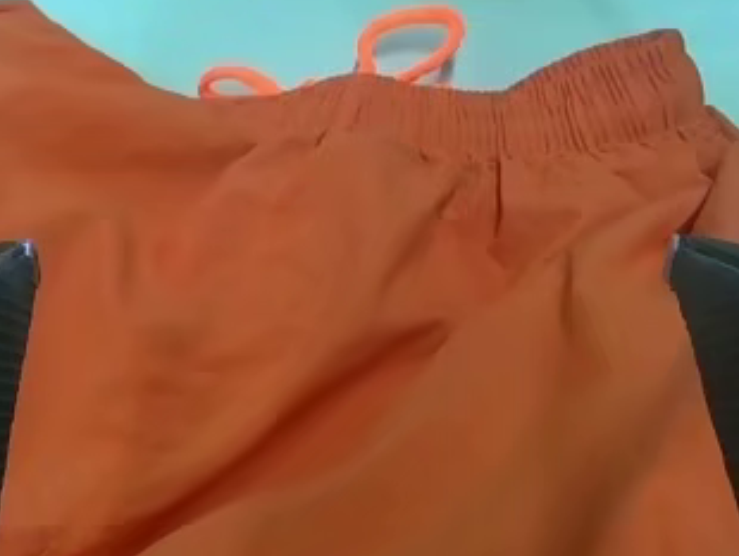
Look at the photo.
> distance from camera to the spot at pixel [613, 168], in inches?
~9.9 inches
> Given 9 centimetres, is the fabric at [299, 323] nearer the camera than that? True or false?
False
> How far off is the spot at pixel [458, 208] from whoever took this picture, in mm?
~248 millimetres
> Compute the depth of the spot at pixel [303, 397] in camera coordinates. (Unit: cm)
~20.5 centimetres
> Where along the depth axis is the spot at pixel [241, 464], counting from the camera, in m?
~0.199 metres
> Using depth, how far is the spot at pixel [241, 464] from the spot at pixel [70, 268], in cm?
~6.6 centimetres
